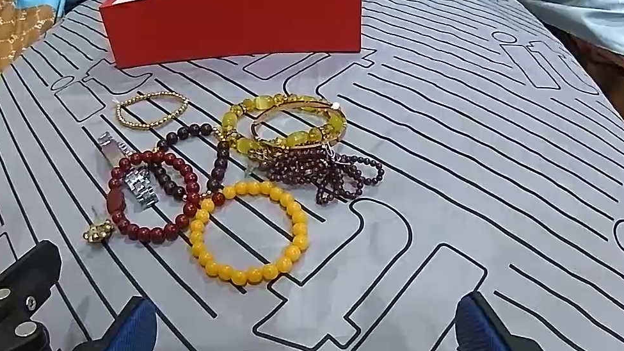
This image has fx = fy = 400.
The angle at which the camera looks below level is 46 degrees.
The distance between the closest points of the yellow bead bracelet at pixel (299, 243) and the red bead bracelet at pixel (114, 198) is 1.7 cm.
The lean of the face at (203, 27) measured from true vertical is 1 degree.
